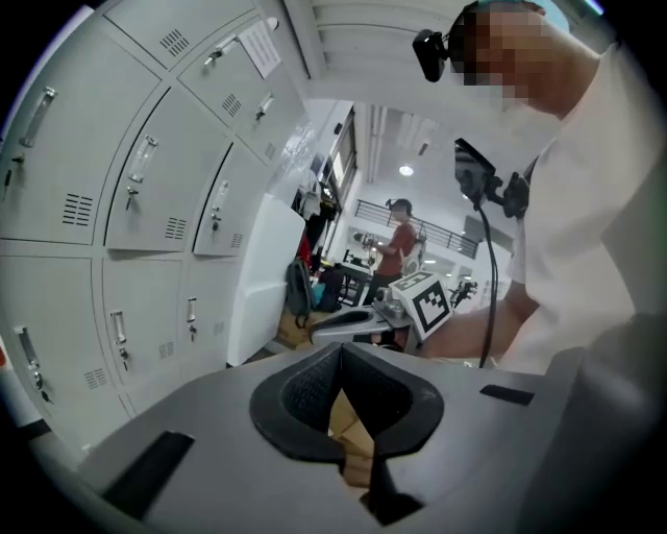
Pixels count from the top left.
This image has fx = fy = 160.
What's the straight distance from point (x=280, y=309) over to point (x=442, y=248)?
Options: 14.69 m | 6.81 m
6.81 m
Estimate how far from the lens point (x=280, y=309) is.
Options: 1.21 m | 0.72 m
1.21 m
At what distance from the camera does point (x=355, y=285) appear?
Options: 1.66 m | 0.87 m
1.66 m
Tell me the distance from the camera to point (x=277, y=332).
Options: 1.27 m | 2.08 m
1.27 m
